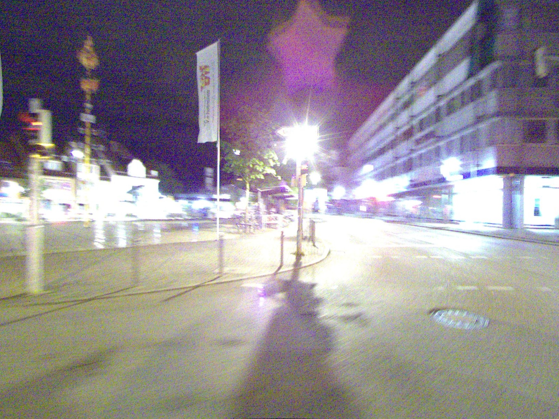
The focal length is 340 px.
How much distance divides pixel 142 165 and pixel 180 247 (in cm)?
6146

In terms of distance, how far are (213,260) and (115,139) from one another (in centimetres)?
6745

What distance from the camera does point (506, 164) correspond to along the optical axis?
73.2 feet

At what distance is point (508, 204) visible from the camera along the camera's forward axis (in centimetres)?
2316

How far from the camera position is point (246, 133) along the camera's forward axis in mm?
16914

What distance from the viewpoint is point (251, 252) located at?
1031 cm

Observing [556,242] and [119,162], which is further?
[119,162]

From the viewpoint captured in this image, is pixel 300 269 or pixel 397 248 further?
pixel 397 248

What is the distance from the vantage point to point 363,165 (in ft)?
192

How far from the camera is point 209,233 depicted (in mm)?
15526

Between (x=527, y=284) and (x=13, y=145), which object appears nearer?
(x=527, y=284)

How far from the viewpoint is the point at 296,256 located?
33.0 feet

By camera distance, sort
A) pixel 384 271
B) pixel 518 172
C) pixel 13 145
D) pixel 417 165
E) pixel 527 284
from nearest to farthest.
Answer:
1. pixel 527 284
2. pixel 384 271
3. pixel 518 172
4. pixel 417 165
5. pixel 13 145

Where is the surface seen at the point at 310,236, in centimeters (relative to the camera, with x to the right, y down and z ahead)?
(130, 114, 1470)

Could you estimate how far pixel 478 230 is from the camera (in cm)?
1904

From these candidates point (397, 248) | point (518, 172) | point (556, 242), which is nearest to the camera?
point (397, 248)

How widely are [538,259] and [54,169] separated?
198 ft

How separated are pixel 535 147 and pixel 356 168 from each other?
1708 inches

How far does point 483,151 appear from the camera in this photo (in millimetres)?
23587

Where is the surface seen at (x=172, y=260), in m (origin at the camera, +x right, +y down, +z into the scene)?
(-2.76, 1.27, 8.90)

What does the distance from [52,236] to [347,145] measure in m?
68.1

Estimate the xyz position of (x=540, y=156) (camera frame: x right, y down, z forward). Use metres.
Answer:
(17.22, -3.32, 22.56)

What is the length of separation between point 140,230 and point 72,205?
1809 inches
